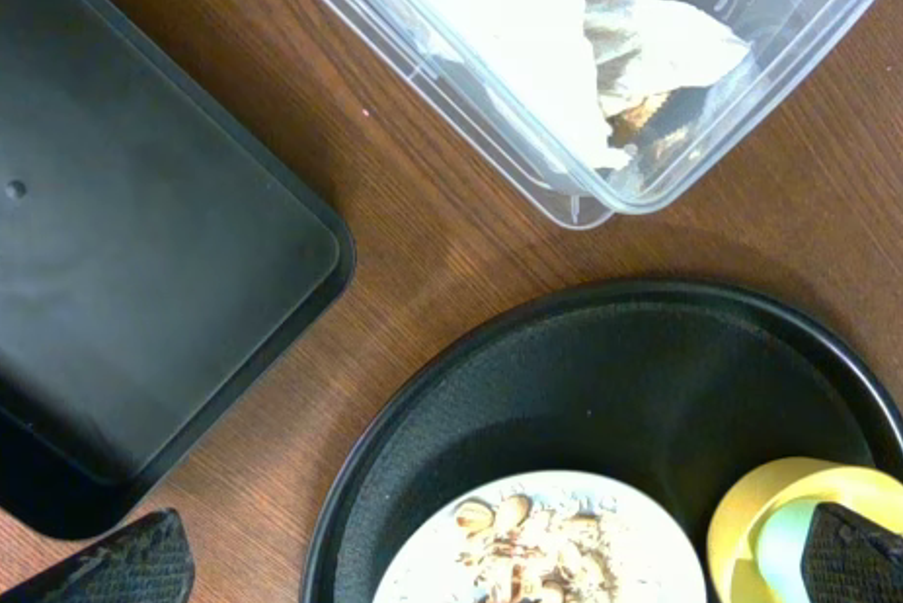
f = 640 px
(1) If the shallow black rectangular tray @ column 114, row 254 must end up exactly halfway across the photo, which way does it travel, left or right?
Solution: right
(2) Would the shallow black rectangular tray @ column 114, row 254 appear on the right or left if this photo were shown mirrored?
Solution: right
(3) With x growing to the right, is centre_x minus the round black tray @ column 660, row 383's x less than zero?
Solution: yes
